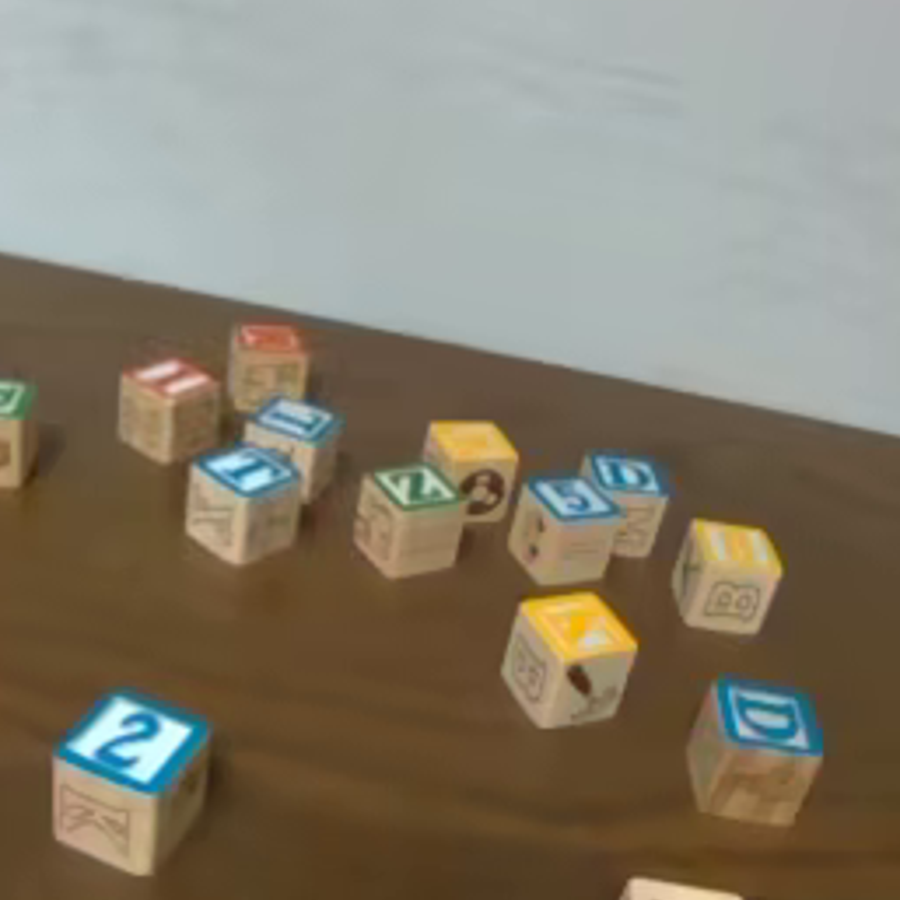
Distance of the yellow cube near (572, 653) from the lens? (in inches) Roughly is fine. 14 inches
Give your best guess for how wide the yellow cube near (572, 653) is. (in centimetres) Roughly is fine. 4 centimetres
